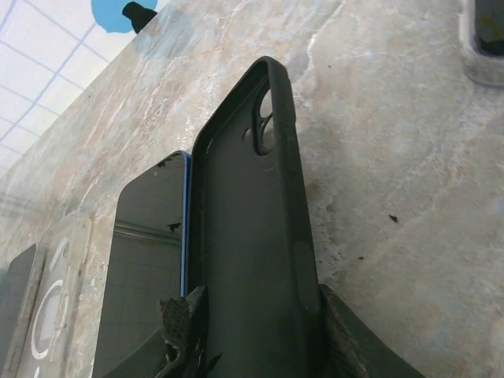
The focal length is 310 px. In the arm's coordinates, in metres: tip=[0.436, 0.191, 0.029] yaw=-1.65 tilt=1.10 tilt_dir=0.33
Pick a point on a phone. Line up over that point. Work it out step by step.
Phone: pixel (147, 263)
Going straight down, the gripper lands at: (267, 303)
Error right in the picture ≈ -0.081 m
Error up in the picture ≈ 0.028 m
Picture right, in the arm's axes = (cos(yaw), sin(yaw)) = (cos(-1.65), sin(-1.65)) = (-0.079, -0.997)
Picture up, in the arm's axes = (-sin(yaw), cos(yaw)) = (0.997, -0.079)
Move = error right * picture right + error up * picture up = -0.081 * (-0.079, -0.997) + 0.028 * (0.997, -0.079) = (0.034, 0.079) m
Target = tip + move = (0.436, 0.191) + (0.034, 0.079) = (0.470, 0.270) m
Length of the move = sqrt(0.034^2 + 0.079^2) = 0.086 m
Lined up to begin with (within 0.02 m)? 0.086 >= 0.02, so no
